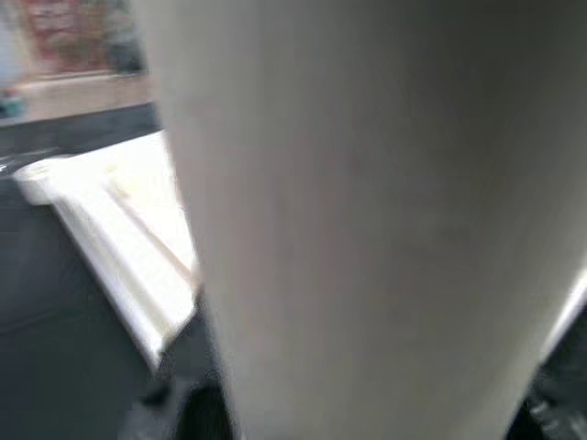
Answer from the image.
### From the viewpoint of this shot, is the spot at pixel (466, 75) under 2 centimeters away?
Nope.

